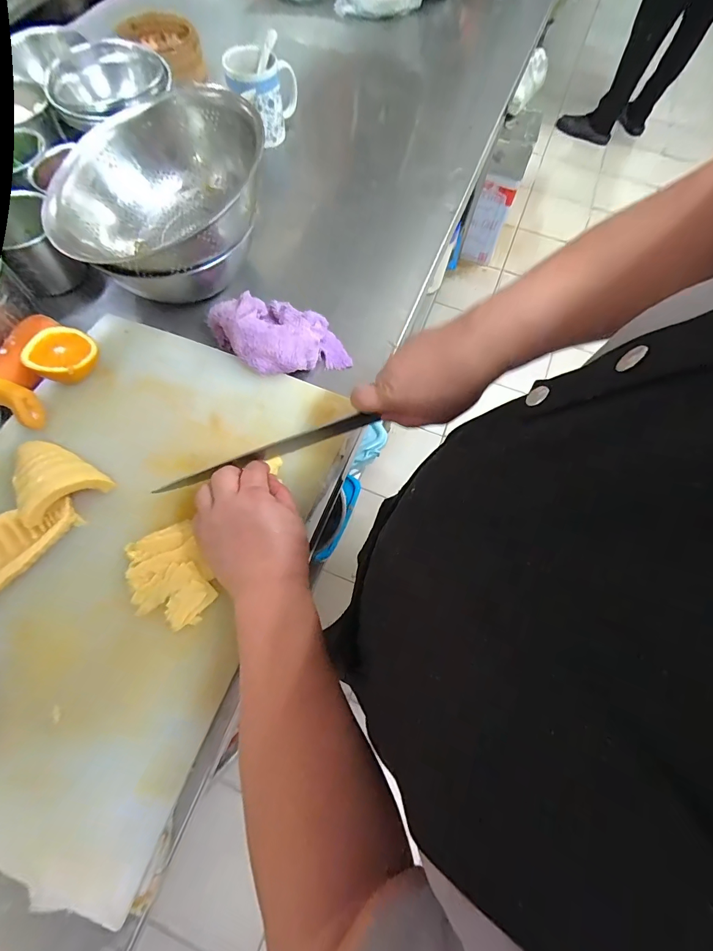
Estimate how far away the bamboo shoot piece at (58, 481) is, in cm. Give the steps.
Edges: (22, 521), (110, 478)
Physical size ≈ 9.7 cm
Size in pixels = sqrt((110 - 22)^2 + (521 - 478)^2) = 98 px
Focal length ≈ 390 px
Distance = focal length * physical size / size in pixels = 390 * 9.7 / 98 = 38.6 cm
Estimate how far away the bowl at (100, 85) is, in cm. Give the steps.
Edges: (51, 106), (158, 54)
Physical size ≈ 17.4 cm
Size in pixels = sqrt((158 - 51)^2 + (106 - 54)^2) = 119 px
Distance = focal length * physical size / size in pixels = 390 * 17.4 / 119 = 57.0 cm
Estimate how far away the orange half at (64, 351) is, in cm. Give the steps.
Edges: (20, 355), (98, 355)
Physical size ≈ 8.8 cm
Size in pixels = 98 - 20 = 78 px
Distance = focal length * physical size / size in pixels = 390 * 8.8 / 78 = 44.0 cm
